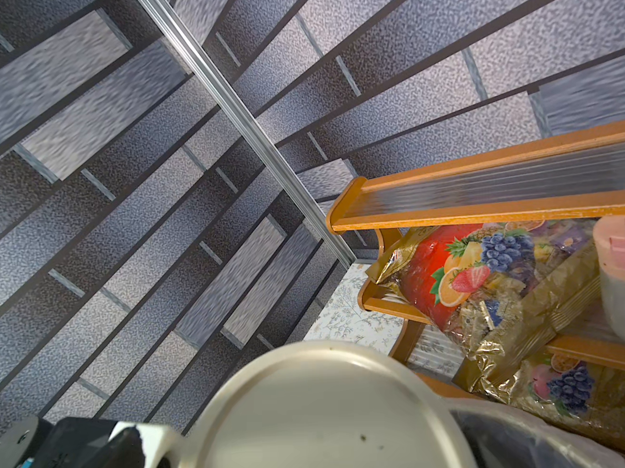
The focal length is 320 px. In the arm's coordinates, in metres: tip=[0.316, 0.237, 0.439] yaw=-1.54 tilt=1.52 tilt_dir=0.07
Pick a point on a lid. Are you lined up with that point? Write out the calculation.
Lid: pixel (329, 454)
Spot straight below the gripper: (299, 443)
Error right in the picture: about 0.010 m
Error up in the picture: about -0.005 m
Picture right, in the arm's axes = (cos(yaw), sin(yaw)) = (cos(-1.54), sin(-1.54)) = (0.031, -1.000)
Picture up, in the arm's axes = (-sin(yaw), cos(yaw)) = (1.000, 0.031)
Move = error right * picture right + error up * picture up = 0.010 * (0.031, -1.000) + (-0.005) * (1.000, 0.031) = (-0.005, -0.010) m
New position = tip + move = (0.316, 0.237) + (-0.005, -0.010) = (0.311, 0.227) m
Distance to move = sqrt((-0.005)^2 + (-0.010)^2) = 0.011 m
Lined up (within 0.02 m)? 0.011 < 0.02, so yes
